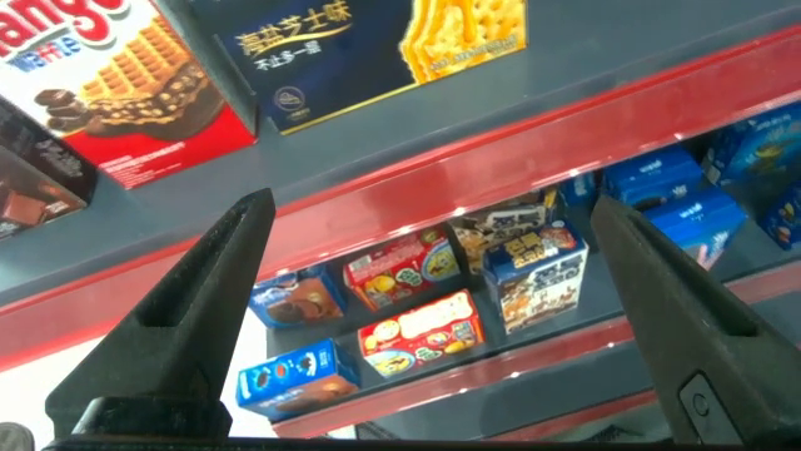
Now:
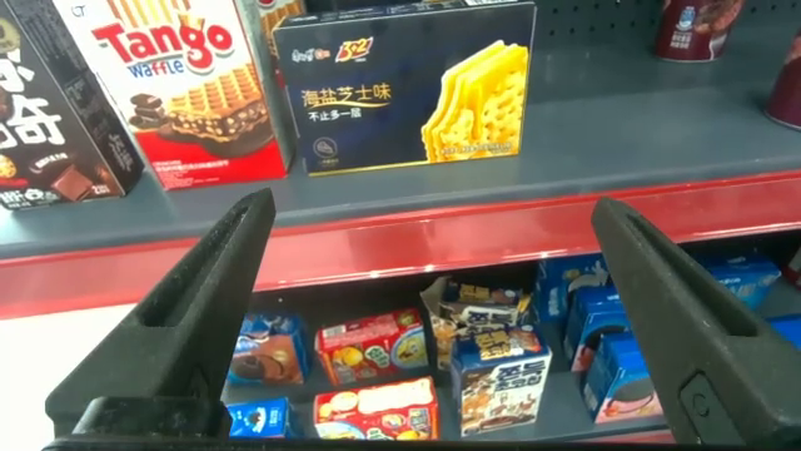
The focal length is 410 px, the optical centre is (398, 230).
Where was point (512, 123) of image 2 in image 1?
[513, 9]
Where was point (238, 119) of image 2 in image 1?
[174, 92]
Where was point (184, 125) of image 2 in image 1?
[114, 115]
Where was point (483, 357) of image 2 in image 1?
[517, 265]
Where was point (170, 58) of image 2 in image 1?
[55, 36]
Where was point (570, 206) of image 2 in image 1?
[603, 107]
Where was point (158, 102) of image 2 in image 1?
[69, 95]
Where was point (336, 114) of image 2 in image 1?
[289, 55]
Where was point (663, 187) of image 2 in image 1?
[723, 52]
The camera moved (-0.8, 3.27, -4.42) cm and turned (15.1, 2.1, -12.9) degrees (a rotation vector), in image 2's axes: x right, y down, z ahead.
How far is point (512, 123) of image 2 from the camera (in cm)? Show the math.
In image 1: (513, 9)
Lens distortion: small
Without the rotation = (513, 9) rotated by (-15.1, -2.1, 12.9) degrees = (518, 160)
Parallax in y = 160 - 123 = 37 px
Pixels from centre = 160 - 230 = -70 px
Depth = (focal length * move down - pixels from centre * move ahead) / parallax = (410 * 3.27 - (-70) * (-4.42)) / 37 = (1340.7 - 309.4) / 37 = 1031.3 / 37 = 27.9 cm
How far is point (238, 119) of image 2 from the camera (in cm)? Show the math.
In image 1: (174, 92)
Lens distortion: small
Without the rotation = (174, 92) rotated by (-15.1, -2.1, 12.9) degrees = (193, 158)
Parallax in x = 193 - 238 = -45 px
Pixels from centre = 193 - 398 = -205 px
Depth = (focal length * move right - pixels from centre * move ahead) / parallax = (410 * (-0.8) - (-205) * (-4.42)) / (-45) = (-328 - 906.1) / (-45) = -1234.1 / (-45) = 27.4 cm
